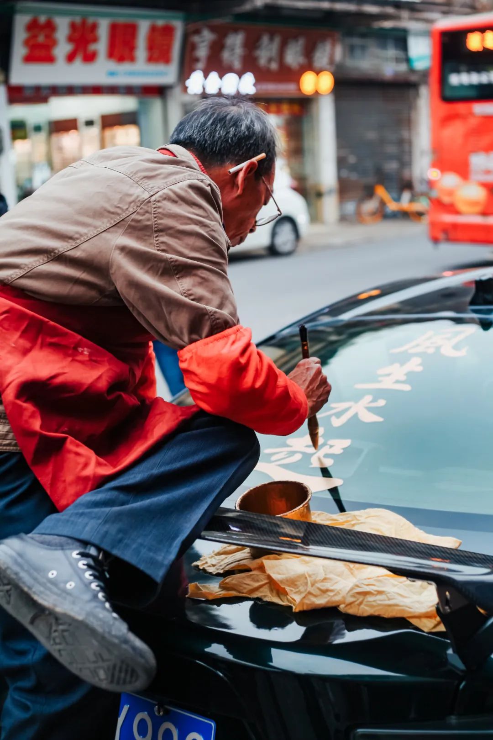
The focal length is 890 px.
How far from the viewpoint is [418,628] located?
5.09 ft

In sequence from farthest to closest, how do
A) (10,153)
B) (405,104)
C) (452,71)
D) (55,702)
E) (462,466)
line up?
(405,104) → (10,153) → (452,71) → (462,466) → (55,702)

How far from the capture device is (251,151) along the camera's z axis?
6.30 feet

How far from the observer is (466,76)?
1102 centimetres

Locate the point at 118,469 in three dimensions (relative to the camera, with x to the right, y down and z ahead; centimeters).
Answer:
(-25, 19, 173)

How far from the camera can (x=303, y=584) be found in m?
1.67

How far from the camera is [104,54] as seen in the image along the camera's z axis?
14398 mm

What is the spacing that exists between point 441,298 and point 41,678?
5.42ft

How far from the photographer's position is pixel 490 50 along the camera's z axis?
10.8 m

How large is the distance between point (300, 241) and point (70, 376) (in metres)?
15.0

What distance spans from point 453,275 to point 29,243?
5.86 ft

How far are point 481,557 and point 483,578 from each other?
0.43 ft

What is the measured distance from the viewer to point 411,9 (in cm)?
1856

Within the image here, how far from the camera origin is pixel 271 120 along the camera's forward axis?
2.02 metres

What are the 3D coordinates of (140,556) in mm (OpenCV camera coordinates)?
(-186, 329, 1573)

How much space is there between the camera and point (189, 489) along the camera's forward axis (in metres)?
1.68

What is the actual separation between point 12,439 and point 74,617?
0.48 meters

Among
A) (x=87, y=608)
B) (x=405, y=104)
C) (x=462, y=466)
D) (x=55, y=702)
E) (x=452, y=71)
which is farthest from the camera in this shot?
(x=405, y=104)

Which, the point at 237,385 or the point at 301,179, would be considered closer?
the point at 237,385

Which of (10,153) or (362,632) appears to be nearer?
(362,632)

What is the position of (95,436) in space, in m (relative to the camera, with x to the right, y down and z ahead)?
(-0.31, 0.14, 1.82)

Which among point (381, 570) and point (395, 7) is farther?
point (395, 7)

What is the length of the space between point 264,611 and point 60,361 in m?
0.62
